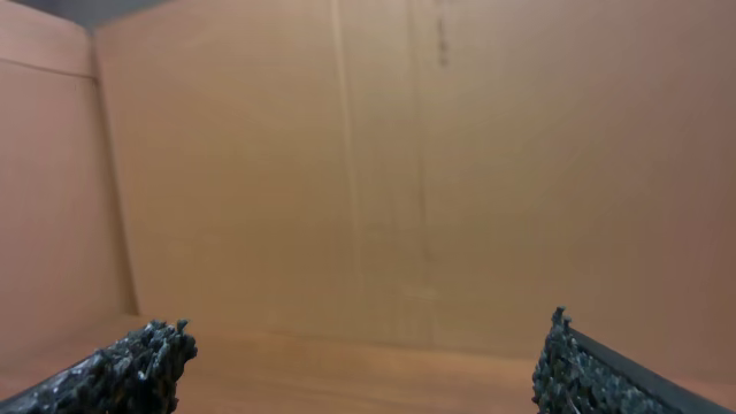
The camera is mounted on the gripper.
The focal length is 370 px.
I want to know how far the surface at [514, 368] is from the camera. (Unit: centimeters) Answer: 62.5
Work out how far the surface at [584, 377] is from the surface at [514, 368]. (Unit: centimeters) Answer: 63.1
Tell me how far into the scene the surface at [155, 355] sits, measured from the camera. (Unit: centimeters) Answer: 8.3
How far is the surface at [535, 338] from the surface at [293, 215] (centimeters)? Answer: 51.3
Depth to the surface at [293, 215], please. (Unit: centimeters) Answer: 79.3
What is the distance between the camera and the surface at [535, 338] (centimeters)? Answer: 63.4
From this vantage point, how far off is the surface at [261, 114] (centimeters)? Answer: 79.1
